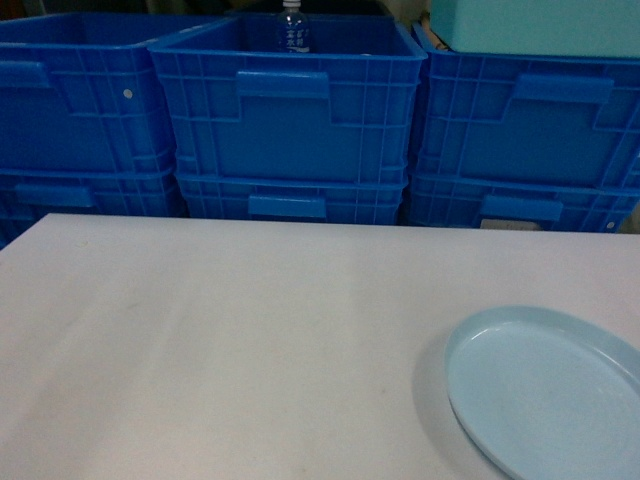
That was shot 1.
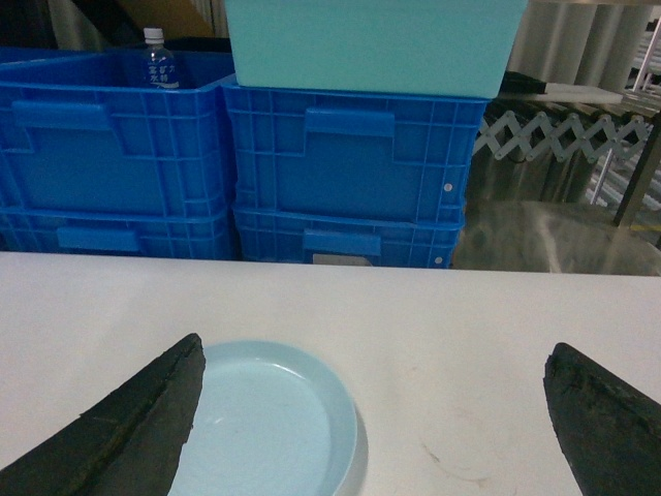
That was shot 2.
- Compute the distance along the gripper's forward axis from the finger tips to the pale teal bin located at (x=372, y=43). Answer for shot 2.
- 41.7 centimetres
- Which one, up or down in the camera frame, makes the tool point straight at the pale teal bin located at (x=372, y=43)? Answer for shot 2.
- up
